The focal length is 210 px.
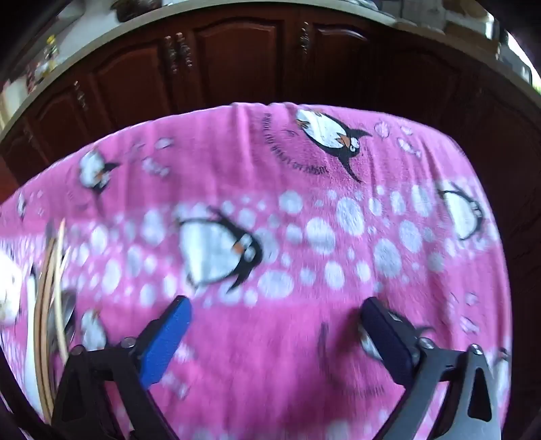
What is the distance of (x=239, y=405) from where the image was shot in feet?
0.234

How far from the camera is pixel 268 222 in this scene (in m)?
0.094

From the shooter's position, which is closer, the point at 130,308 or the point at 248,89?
the point at 130,308

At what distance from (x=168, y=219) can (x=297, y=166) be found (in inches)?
2.68

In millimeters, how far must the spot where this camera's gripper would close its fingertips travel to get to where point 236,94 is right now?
718

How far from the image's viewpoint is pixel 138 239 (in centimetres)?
9.6

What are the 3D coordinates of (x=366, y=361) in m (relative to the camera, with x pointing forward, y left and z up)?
(0.079, -0.044, -0.057)

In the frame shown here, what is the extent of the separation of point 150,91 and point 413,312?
0.829 meters

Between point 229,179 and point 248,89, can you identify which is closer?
point 229,179

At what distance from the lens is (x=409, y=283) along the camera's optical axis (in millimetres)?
88

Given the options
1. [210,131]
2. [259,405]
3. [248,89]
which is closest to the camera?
[259,405]

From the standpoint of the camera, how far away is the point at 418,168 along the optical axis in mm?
92

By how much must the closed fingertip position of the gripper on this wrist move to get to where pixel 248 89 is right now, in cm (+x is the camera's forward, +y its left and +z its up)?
(44.8, 8.6, 55.4)

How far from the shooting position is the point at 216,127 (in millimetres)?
92

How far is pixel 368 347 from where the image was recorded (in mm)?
82

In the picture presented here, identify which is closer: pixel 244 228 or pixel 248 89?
pixel 244 228

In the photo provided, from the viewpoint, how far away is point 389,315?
7.4cm

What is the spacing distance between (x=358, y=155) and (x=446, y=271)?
0.265 ft

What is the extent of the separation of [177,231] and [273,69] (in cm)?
70.8

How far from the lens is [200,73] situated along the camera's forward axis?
0.485 m

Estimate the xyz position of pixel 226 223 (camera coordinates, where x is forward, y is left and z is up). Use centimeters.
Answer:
(9.4, 2.2, 0.8)

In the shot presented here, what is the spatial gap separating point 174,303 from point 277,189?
0.233 feet

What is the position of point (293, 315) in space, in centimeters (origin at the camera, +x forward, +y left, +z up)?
(8.8, -0.9, -3.3)

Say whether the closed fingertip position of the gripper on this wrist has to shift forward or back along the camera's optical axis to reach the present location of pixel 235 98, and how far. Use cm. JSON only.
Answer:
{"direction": "forward", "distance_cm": 46.9}

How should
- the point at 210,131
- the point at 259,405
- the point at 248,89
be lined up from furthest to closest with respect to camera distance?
the point at 248,89 → the point at 210,131 → the point at 259,405

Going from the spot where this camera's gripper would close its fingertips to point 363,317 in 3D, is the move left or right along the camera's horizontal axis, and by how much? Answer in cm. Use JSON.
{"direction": "right", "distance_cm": 4.1}

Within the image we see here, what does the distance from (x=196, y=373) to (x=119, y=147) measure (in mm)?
132
